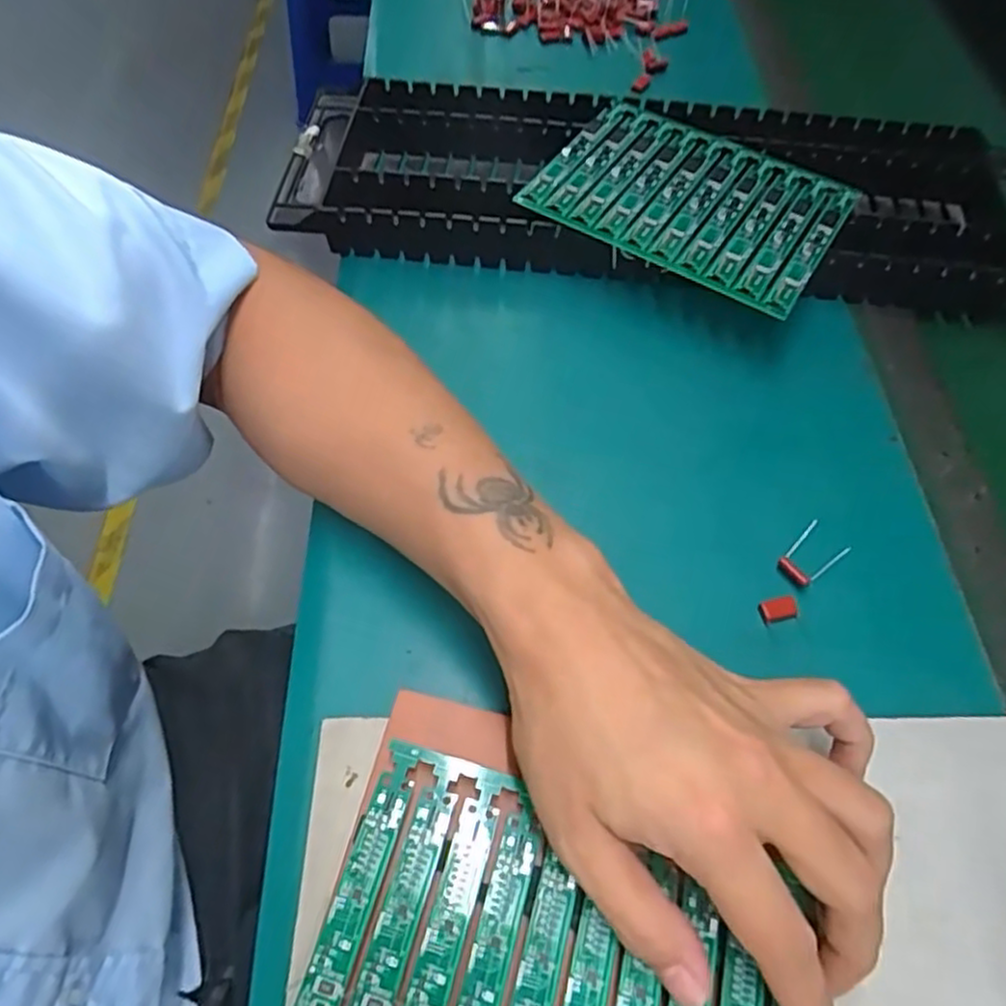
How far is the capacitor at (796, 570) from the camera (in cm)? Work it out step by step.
Edge pixels: (818, 520), (777, 567)
Actual size ≈ 2.9 cm
Apparent size = √((818 - 777)² + (567 - 520)²) = 62 px
Focal length ≈ 710 px
Distance = focal length × actual size / apparent size = 710 × 2.9 / 62 = 33.2 cm
